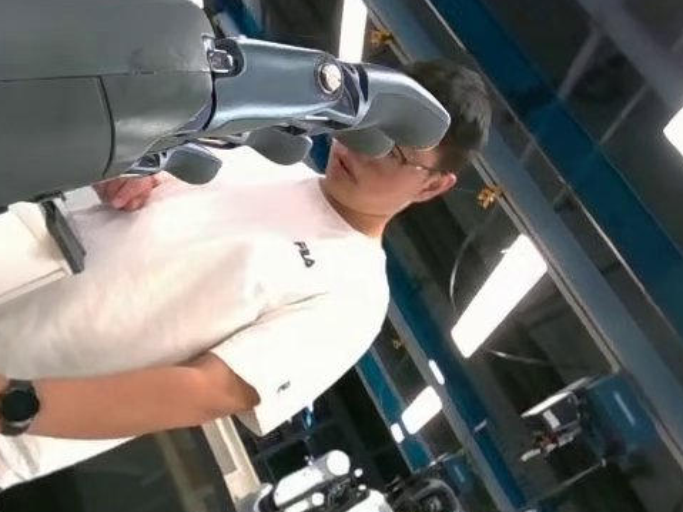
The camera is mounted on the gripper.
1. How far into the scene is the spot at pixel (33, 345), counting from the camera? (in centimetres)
71.6 cm
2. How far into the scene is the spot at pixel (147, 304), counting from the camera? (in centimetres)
73.9 cm
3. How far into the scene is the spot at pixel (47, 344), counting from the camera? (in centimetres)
71.7 cm
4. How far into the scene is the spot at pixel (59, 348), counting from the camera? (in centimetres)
71.9 cm
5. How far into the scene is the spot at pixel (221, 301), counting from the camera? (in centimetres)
74.8 cm
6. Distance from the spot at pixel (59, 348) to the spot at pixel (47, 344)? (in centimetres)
1.5 cm
